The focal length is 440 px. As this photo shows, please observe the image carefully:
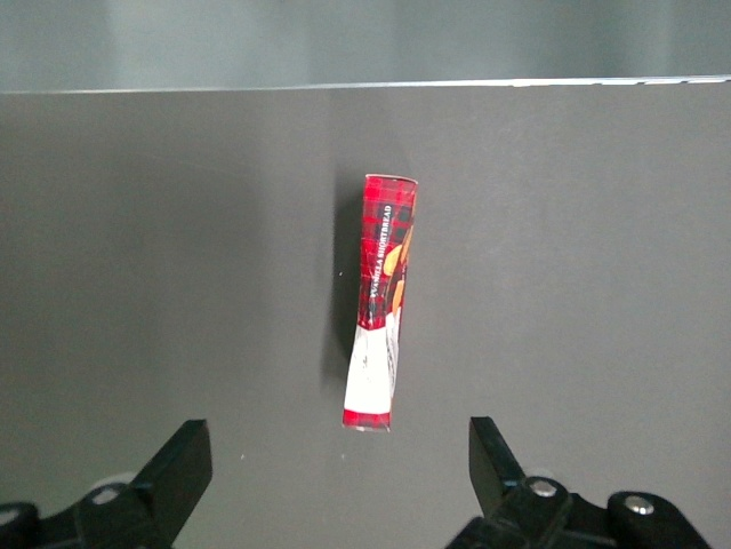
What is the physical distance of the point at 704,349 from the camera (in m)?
0.45

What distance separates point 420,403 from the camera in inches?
18.84

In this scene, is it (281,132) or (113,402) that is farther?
(113,402)

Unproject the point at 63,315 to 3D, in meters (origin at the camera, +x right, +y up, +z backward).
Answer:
(-0.339, -0.038, -0.488)

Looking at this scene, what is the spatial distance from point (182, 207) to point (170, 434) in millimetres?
255

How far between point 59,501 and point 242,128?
484 millimetres

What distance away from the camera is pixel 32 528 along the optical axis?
0.10 meters

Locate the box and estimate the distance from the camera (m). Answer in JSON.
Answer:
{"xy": [379, 302], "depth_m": 0.353}

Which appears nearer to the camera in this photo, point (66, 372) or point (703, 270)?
point (703, 270)

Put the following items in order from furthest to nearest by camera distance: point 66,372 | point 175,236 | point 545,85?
point 66,372, point 175,236, point 545,85

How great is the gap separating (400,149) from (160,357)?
1.123ft

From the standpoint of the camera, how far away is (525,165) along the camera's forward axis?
0.44 metres

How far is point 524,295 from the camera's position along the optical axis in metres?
0.46

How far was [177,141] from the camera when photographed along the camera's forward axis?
0.45 m

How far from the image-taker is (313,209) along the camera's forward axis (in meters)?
0.45

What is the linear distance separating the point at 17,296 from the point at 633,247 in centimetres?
65.9

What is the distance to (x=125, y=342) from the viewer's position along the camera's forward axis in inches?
19.21

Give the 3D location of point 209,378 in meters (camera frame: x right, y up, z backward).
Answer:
(-0.176, -0.108, -0.488)
